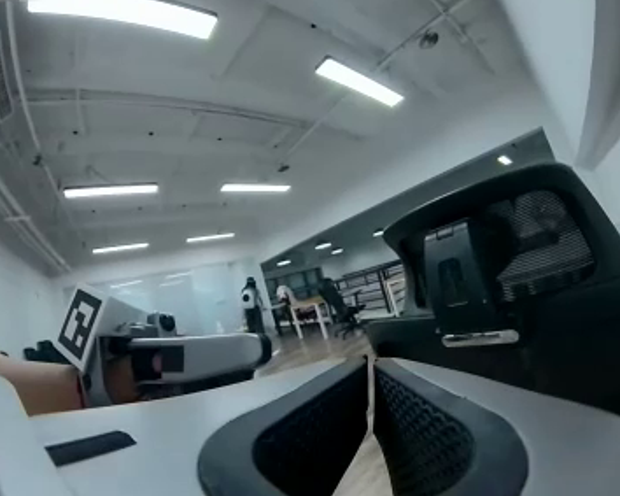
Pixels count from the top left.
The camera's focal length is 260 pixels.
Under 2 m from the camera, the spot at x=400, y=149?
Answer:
No.
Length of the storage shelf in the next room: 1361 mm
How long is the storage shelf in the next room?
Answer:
The storage shelf in the next room is 1361 mm long.
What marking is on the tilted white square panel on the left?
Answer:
It has a blocky black-and-white square pattern, like a fiducial marker.
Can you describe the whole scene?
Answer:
This is an indoor room that looks like an office or workshop, with a white ceiling and several bright rectangular lights. A large black chair back stands close by on the right, and a light-coloured device with a black-and-white marker is on the left. Tables and another dark chair can be seen farther back on a wood-toned floor.
